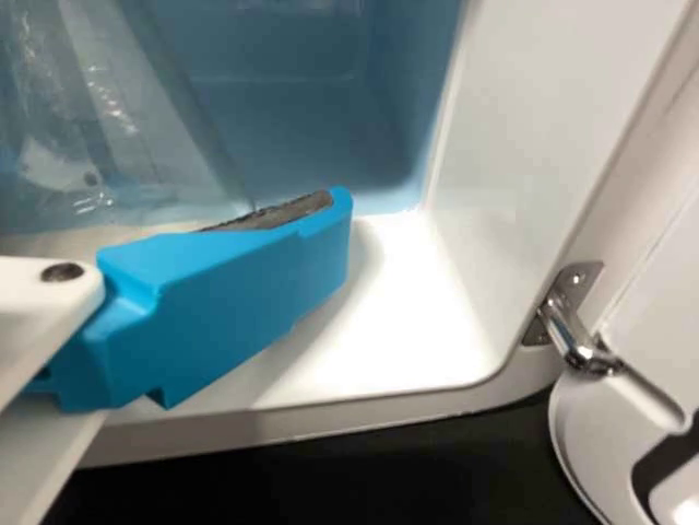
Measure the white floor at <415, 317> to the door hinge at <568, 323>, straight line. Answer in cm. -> distance from the white floor at <415, 317> to the door hinge at <568, 323> is roughly 5.1 cm
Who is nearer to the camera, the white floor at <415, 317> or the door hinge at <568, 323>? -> Comparing the white floor at <415, 317> and the door hinge at <568, 323>, the smaller distance from the camera belongs to the door hinge.
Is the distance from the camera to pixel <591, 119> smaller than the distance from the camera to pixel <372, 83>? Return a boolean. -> True
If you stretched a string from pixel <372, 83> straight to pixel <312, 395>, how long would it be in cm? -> Pixel <312, 395> lies at a distance from pixel <372, 83> of about 18.4 cm.
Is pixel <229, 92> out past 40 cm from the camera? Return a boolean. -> False
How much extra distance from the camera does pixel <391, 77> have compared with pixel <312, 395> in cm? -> Behind pixel <312, 395>, at a greater camera distance, sits pixel <391, 77>, by 9.0 cm.
